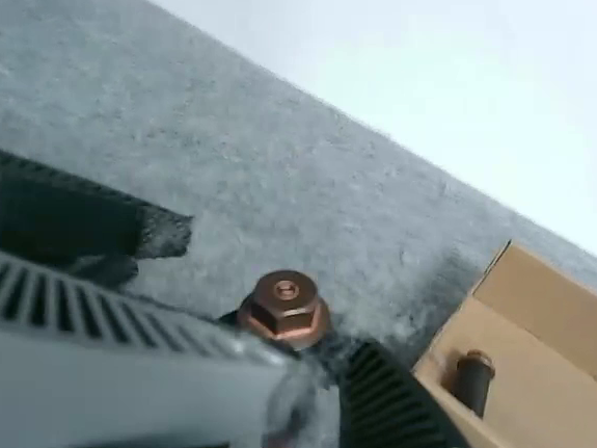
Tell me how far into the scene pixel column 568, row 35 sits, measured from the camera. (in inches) I'd estimate 14.7 inches.
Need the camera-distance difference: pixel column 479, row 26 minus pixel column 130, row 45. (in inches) About -3.3 inches.
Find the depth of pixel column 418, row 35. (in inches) 17.2 inches, roughly.
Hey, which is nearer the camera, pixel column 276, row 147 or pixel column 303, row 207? Pixel column 303, row 207 is closer to the camera.
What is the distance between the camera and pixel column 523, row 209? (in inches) About 17.5 inches.
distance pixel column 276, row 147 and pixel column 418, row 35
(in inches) Somewhere around 6.7 inches.
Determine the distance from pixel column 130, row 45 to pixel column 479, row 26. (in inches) Estimated: 13.4 inches.
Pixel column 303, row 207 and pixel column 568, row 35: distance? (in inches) Straight line: 10.1 inches.
